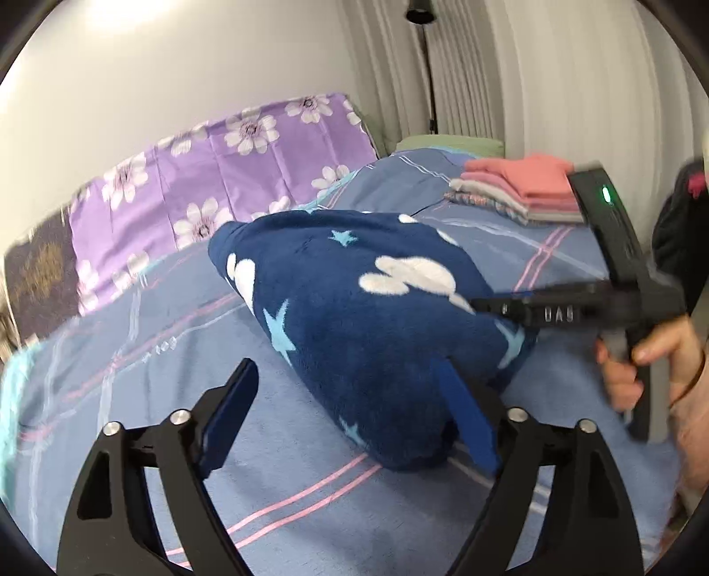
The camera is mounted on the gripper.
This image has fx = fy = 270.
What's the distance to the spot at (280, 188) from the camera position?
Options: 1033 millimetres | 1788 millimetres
1033 millimetres
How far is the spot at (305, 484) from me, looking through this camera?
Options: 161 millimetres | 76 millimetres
161 millimetres
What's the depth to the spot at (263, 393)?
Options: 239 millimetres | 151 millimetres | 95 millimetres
239 millimetres
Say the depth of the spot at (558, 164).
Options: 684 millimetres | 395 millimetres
395 millimetres
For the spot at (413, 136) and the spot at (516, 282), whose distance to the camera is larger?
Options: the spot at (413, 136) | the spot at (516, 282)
the spot at (413, 136)
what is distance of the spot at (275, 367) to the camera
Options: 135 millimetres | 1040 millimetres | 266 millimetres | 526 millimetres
266 millimetres
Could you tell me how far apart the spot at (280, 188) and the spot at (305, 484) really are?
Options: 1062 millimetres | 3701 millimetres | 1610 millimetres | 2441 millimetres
1062 millimetres
